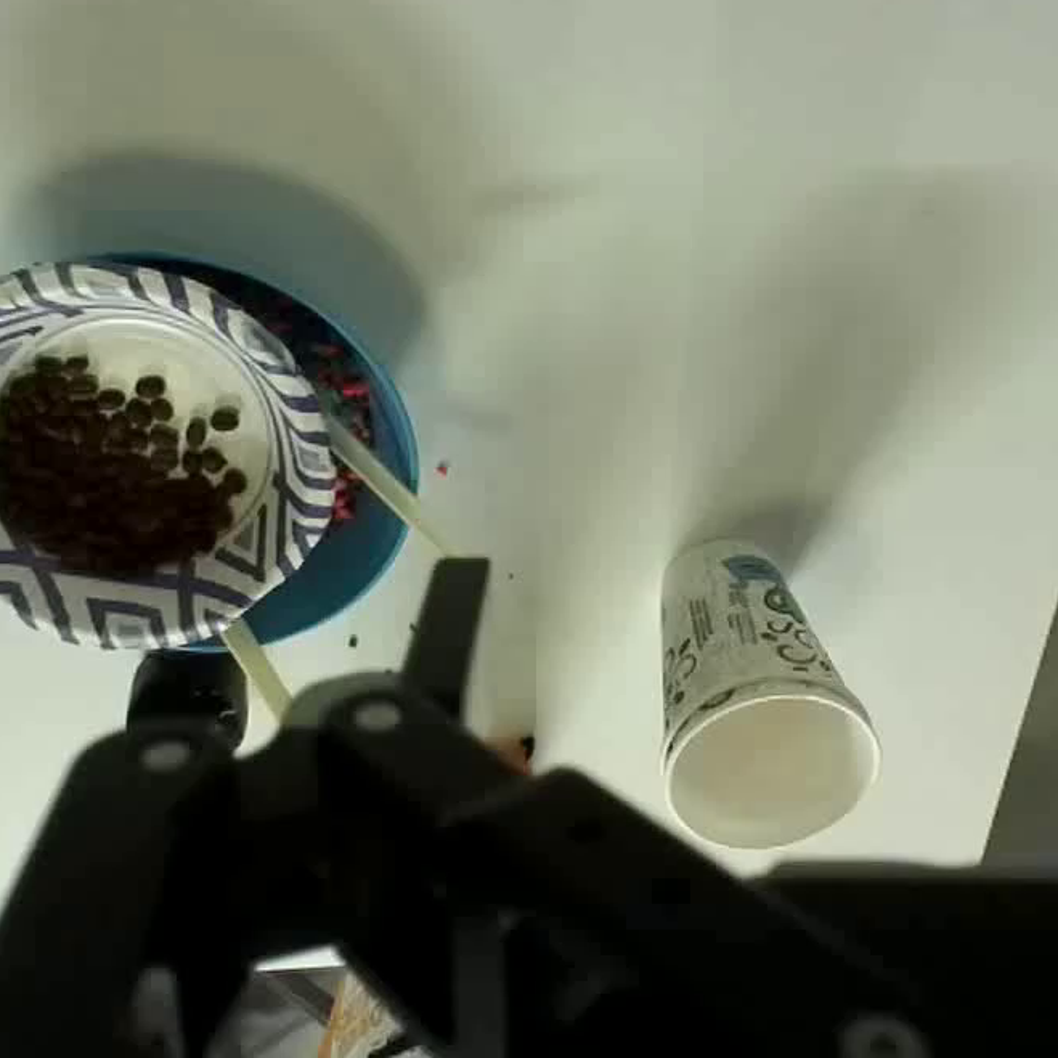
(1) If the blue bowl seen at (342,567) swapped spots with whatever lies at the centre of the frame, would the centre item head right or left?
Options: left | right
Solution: left
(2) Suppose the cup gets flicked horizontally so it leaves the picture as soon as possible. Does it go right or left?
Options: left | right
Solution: right
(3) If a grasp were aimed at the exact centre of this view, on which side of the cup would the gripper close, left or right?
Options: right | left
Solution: left
